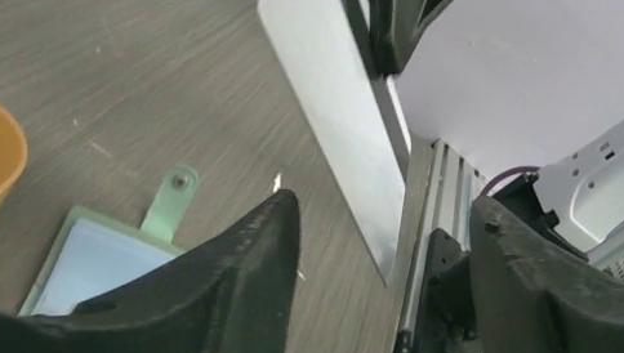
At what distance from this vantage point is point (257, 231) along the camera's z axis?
0.114 meters

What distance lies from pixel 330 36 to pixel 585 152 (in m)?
0.367

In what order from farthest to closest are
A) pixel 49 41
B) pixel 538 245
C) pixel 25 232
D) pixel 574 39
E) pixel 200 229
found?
pixel 574 39, pixel 49 41, pixel 200 229, pixel 25 232, pixel 538 245

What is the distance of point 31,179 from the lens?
35.7 cm

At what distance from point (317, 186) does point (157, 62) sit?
17.9cm

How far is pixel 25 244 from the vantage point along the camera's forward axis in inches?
13.01

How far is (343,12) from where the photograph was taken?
0.127m

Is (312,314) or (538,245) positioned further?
(312,314)

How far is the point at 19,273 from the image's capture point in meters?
0.319

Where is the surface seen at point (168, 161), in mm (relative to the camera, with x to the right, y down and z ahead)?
(-105, -12, 434)

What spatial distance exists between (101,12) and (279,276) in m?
0.444

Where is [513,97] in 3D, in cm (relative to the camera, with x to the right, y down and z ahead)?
(27.0, -10.6, 71.1)

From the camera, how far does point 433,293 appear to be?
1.686 ft

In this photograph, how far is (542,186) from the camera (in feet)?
1.441

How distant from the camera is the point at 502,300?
0.096m

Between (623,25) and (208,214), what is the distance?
21.23 inches

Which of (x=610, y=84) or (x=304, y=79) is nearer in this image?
(x=304, y=79)

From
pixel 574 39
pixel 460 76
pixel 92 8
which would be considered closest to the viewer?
pixel 92 8

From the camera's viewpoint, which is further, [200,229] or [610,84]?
[610,84]

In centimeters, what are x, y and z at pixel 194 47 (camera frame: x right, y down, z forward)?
(-11.1, -12.5, 55.0)

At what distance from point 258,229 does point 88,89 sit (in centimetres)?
35.8

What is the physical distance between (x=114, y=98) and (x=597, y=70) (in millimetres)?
563

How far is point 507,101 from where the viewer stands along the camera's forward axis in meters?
0.716
